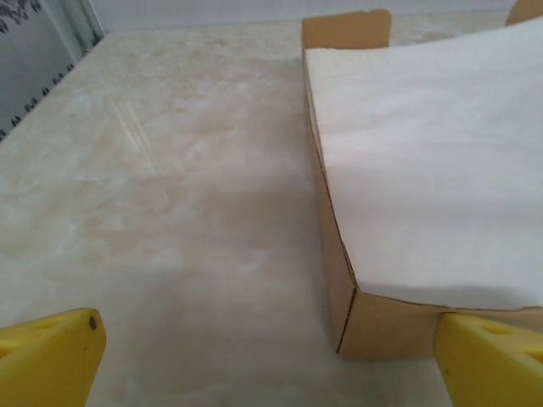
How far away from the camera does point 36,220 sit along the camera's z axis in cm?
20.9

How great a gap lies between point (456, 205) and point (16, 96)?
1.432ft

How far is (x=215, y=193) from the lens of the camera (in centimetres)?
20.7

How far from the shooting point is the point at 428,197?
0.442ft

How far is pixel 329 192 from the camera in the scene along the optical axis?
0.442ft

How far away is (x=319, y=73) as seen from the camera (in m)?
0.217

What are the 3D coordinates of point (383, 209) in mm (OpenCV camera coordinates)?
(47, 1, 134)

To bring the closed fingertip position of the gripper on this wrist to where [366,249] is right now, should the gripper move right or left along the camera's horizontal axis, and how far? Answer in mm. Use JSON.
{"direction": "right", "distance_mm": 36}

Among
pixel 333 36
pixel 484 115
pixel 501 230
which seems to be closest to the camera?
pixel 501 230

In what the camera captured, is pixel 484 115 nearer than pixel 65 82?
Yes

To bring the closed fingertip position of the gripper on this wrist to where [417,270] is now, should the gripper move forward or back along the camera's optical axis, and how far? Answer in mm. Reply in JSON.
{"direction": "forward", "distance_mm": 20}

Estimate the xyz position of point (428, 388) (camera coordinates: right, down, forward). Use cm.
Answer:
(6.3, 7.0, 12.7)

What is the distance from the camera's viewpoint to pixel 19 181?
0.237m

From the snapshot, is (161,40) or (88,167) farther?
(161,40)

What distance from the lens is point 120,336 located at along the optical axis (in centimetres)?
15.4

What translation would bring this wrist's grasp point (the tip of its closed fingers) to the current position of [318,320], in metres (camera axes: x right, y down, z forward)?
(0.023, 0.017, 0.055)

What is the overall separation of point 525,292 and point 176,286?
14.3 cm

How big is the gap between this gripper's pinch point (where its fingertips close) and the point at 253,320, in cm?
6.2

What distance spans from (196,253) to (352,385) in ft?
0.321

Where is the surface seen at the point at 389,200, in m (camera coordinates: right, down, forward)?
(0.050, -0.002, 0.136)

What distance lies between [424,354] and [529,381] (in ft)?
0.228

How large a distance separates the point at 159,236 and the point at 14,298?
3.15 inches

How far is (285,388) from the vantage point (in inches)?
5.23

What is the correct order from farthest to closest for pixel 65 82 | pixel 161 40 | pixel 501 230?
pixel 161 40, pixel 65 82, pixel 501 230

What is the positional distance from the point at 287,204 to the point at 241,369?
92 millimetres

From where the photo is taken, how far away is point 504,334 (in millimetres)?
76

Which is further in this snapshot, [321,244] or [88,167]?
[88,167]
